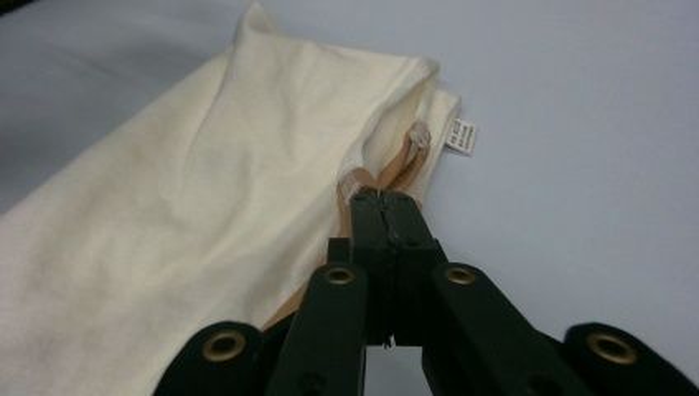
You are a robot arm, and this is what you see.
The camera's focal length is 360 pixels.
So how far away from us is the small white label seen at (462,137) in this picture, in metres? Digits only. 0.171
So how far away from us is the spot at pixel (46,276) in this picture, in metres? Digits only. 0.104
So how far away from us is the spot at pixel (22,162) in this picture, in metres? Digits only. 0.164
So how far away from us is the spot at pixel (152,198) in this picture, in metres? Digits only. 0.137
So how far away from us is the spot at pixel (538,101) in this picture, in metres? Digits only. 0.186
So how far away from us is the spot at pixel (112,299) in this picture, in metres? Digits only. 0.104
